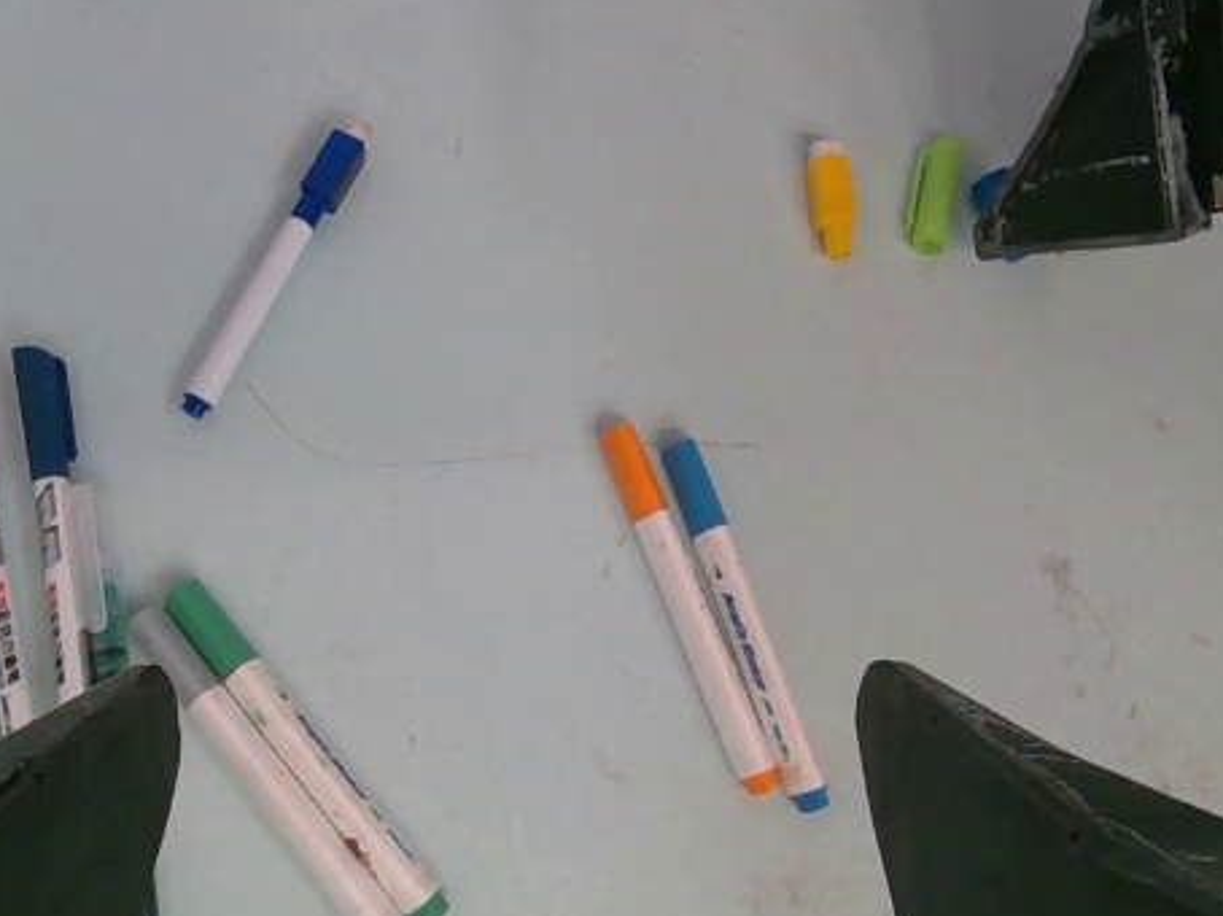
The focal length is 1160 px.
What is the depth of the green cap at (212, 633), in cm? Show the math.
True size ≈ 2.9 cm
Opposite edges: (178, 588), (238, 667)
Size in the image = √((238 − 178)² + (667 − 588)²) = 99 px
Distance = focal length × true size / size in the image = 1160 × 2.9 / 99 = 34.0 cm
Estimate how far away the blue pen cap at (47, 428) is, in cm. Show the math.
True size ≈ 3.9 cm
Opposite edges: (36, 348), (54, 476)
Size in the image = √((54 − 36)² + (476 − 348)²) = 129 px
Distance = focal length × true size / size in the image = 1160 × 3.9 / 129 = 35.1 cm
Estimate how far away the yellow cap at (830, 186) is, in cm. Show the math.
True size ≈ 4.1 cm
Opposite edges: (826, 140), (837, 258)
Size in the image = √((837 − 826)² + (258 − 140)²) = 119 px
Distance = focal length × true size / size in the image = 1160 × 4.1 / 119 = 40.0 cm
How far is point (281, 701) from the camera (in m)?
0.336
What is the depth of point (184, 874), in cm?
33.1
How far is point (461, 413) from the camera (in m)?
0.370
